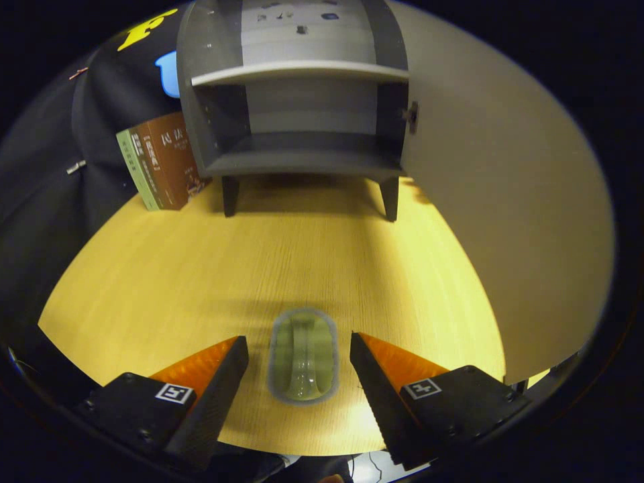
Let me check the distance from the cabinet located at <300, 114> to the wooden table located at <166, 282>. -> ~0.602 m
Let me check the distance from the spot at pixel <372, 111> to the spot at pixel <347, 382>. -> ~0.716 m
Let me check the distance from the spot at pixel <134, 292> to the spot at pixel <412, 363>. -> ~0.425 m
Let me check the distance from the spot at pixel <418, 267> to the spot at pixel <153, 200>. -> ~0.627 m
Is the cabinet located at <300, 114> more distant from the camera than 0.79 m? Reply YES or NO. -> NO
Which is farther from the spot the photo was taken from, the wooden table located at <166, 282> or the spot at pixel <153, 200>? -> the spot at pixel <153, 200>
